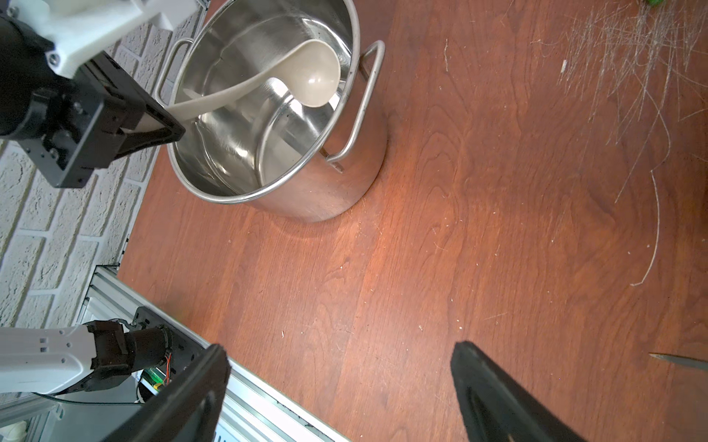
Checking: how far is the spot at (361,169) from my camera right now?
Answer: 31.7 centimetres from the camera.
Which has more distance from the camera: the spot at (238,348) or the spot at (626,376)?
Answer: The spot at (238,348) is the more distant one.
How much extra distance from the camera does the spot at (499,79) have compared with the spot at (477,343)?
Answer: My estimate is 4.5 centimetres.
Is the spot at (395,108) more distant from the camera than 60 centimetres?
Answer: no
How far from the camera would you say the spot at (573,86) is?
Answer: 30.2 centimetres or so.
